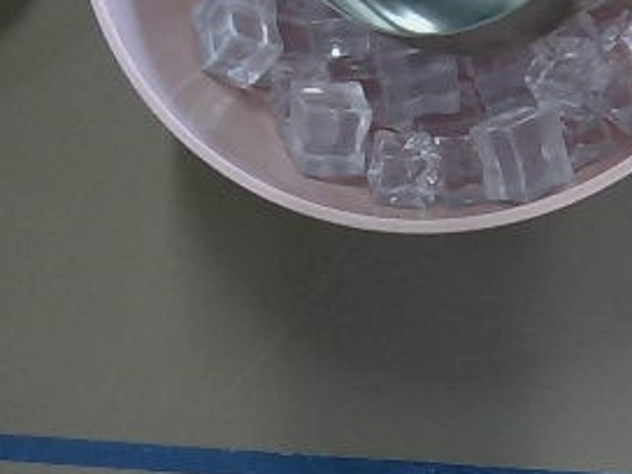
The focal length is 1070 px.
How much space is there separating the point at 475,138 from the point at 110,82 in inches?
6.11

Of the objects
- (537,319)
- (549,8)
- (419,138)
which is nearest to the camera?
(549,8)

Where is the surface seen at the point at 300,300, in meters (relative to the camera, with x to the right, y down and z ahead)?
(-0.005, 0.023, 0.391)

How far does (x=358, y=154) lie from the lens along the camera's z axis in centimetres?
34.2

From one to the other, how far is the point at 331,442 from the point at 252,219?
8.6 centimetres

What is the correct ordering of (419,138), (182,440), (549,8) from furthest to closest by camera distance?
(182,440), (419,138), (549,8)

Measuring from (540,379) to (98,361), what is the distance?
16.2cm

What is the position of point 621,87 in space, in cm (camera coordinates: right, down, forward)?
(9.0, -4.5, 31.3)

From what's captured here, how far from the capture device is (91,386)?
408mm

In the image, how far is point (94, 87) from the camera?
16.54 inches

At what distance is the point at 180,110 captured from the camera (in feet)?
1.040

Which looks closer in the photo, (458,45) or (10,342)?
(458,45)

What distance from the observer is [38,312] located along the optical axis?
416 millimetres

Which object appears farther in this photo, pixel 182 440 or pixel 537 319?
pixel 182 440

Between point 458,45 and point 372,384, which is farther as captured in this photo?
point 372,384

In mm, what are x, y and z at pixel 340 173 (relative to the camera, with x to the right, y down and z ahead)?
(8, -20, 343)

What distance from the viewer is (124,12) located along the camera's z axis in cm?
32.3

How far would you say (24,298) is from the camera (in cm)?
41.8

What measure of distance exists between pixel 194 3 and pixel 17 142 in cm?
10.6

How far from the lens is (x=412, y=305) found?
38.1 centimetres

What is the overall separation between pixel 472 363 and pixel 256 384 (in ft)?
0.258

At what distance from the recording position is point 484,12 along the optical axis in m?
0.282

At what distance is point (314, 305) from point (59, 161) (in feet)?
0.364
